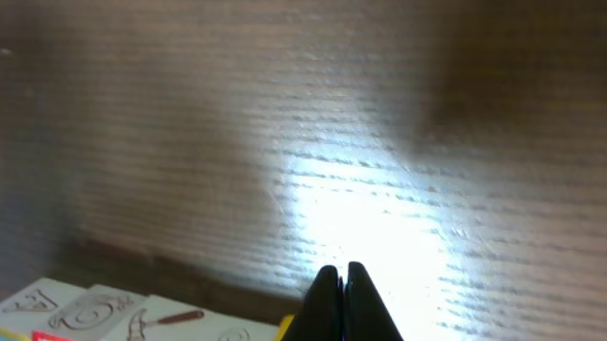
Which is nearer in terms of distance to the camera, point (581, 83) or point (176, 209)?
point (581, 83)

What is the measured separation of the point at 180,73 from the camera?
0.144 metres

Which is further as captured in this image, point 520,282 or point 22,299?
point 22,299

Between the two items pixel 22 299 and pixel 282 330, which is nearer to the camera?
pixel 282 330

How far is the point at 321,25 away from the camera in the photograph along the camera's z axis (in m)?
0.122

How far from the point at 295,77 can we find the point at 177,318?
10.3 centimetres

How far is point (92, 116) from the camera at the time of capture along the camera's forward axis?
162 millimetres

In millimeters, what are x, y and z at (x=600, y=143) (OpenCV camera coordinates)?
(82, -7, 106)

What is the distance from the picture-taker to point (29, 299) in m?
0.185

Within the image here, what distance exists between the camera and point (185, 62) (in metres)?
0.142

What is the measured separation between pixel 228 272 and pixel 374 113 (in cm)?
8.5

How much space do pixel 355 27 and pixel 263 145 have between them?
0.050m

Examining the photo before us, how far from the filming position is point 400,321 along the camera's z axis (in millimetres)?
144

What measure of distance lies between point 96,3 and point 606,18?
0.160 metres

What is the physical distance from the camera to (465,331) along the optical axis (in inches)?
5.40

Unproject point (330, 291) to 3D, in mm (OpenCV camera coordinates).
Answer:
(6, 24, 81)

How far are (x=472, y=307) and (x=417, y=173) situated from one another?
0.049m

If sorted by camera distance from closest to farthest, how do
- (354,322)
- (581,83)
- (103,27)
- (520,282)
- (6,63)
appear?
(354,322)
(581,83)
(520,282)
(103,27)
(6,63)

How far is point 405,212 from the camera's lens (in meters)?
0.131

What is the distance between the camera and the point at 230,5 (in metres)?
0.130

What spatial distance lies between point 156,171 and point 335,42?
0.085 meters

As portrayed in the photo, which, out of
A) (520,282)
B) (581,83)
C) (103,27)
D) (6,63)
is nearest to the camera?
(581,83)

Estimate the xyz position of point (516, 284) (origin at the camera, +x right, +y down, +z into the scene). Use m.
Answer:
(0.067, 0.036, 0.126)
